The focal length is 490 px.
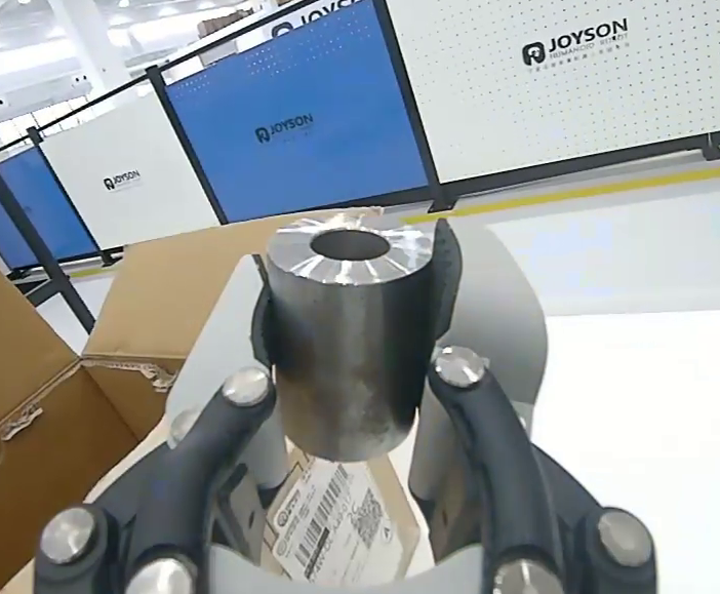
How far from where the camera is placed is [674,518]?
1.039 ft

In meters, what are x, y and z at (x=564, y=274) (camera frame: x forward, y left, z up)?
(1.673, -0.688, 0.060)

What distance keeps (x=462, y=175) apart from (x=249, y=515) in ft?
8.167

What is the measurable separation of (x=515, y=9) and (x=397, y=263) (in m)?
2.272

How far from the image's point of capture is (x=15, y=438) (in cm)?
44.7

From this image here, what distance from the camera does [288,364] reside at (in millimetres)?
108

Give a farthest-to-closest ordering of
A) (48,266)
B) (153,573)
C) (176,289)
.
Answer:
(48,266) > (176,289) > (153,573)

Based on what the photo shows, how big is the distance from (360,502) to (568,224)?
6.076 feet

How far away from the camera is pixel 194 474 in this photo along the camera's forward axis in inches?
2.81

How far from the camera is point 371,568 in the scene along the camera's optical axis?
31.5 cm

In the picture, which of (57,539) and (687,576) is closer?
(57,539)

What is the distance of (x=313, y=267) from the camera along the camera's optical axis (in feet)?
0.322

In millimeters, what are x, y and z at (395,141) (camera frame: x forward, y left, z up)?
(2454, -165, 768)

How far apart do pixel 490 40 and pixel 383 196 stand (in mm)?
968

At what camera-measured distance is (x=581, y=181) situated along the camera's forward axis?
2.191 meters

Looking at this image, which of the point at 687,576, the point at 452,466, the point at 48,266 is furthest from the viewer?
the point at 48,266

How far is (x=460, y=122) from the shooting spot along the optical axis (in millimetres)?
2297

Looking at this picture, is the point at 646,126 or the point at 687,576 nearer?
the point at 687,576

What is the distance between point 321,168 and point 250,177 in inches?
18.89

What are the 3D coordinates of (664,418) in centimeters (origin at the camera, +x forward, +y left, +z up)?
(37.4, -22.6, -9.3)

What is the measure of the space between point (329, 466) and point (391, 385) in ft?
0.627

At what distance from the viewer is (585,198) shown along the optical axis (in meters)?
2.030

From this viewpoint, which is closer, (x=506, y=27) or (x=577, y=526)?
(x=577, y=526)
